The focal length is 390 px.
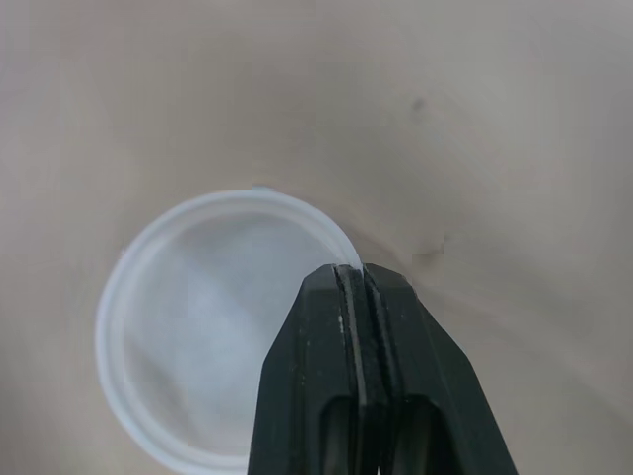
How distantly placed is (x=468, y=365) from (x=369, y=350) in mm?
16

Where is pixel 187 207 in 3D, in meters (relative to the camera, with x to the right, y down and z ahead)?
(-0.034, -0.008, 0.103)

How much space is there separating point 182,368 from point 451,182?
87 mm

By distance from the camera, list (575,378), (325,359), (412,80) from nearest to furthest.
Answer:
(325,359) → (575,378) → (412,80)

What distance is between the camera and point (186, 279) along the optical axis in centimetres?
10.4

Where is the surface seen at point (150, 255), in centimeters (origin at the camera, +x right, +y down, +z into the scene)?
(-4.4, 0.5, 10.4)

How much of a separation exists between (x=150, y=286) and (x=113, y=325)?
0.043 ft

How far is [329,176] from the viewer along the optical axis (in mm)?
107

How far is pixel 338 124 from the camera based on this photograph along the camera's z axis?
11.0cm

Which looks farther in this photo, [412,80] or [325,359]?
[412,80]

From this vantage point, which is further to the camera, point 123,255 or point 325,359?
point 123,255

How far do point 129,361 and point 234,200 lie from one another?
0.163 feet

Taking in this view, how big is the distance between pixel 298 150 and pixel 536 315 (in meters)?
0.07

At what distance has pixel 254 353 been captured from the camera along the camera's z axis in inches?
4.07

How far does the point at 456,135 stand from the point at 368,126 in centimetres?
2.4

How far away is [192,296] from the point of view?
10.4 centimetres

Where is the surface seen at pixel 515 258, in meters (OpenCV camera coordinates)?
(0.051, 0.005, 0.099)

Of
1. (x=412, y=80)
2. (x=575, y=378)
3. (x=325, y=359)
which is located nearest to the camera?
(x=325, y=359)

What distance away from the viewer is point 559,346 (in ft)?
0.30

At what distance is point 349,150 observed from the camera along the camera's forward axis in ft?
0.36

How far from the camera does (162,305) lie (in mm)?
104

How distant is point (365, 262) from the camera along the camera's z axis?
100 mm
